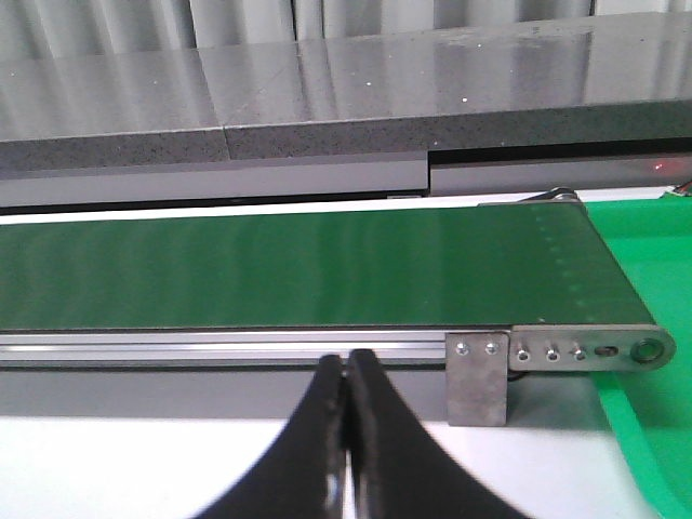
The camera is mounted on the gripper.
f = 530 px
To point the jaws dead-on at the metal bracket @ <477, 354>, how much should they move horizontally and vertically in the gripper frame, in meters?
0.070 m right, 0.083 m down
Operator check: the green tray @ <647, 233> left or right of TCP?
Right
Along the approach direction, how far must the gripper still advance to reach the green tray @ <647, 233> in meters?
0.336 m
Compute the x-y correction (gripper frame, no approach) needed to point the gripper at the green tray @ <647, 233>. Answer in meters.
0.262 m right, 0.079 m down
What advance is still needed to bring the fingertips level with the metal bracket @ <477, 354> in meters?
0.149 m
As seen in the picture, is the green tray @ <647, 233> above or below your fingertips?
Above
